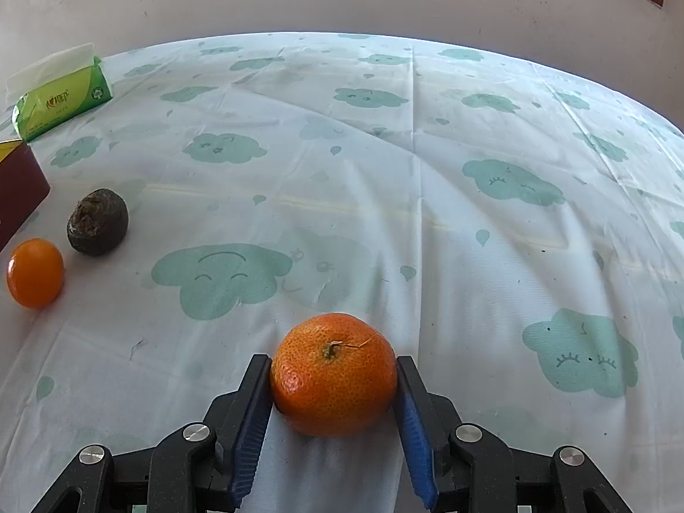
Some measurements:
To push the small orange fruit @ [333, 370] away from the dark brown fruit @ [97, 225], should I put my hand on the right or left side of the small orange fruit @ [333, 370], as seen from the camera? left
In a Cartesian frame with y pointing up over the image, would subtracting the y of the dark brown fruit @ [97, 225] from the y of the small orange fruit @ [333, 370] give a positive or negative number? negative
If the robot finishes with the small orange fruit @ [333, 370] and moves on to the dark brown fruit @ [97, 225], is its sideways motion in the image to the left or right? left
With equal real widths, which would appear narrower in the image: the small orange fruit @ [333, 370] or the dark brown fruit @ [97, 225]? the dark brown fruit
